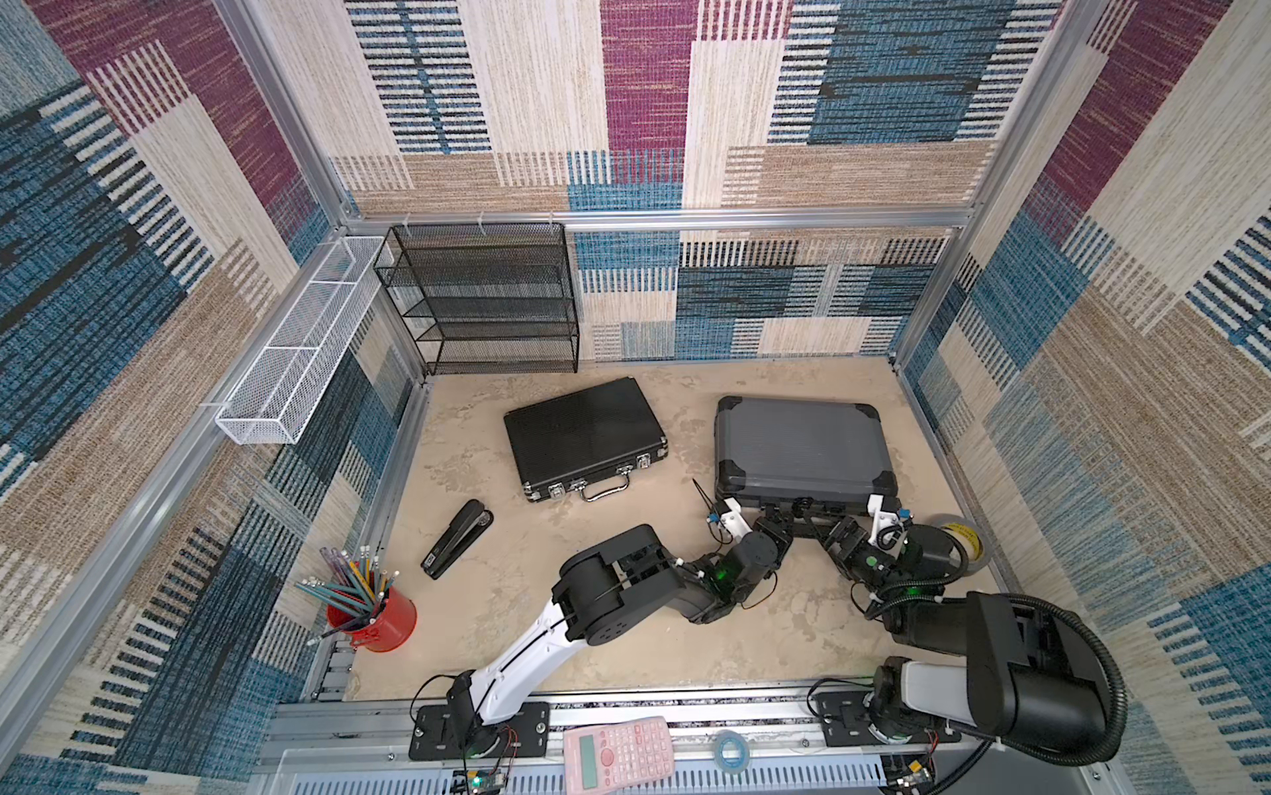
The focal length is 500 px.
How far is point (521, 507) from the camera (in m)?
0.98
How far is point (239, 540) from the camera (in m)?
0.71
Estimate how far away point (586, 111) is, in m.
0.82
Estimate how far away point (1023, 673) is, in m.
0.45
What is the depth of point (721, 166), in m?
0.90
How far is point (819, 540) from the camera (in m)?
0.81
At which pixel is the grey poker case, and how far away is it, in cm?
(828, 455), 93.8 cm
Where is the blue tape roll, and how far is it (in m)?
(731, 746), 0.739 m
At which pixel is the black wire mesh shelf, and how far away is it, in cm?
(472, 299), 111.3 cm
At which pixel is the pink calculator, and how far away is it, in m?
(639, 754), 0.718 m
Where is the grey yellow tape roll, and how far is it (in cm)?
(977, 542), 91.1 cm
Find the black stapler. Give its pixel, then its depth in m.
(467, 527), 0.923 m
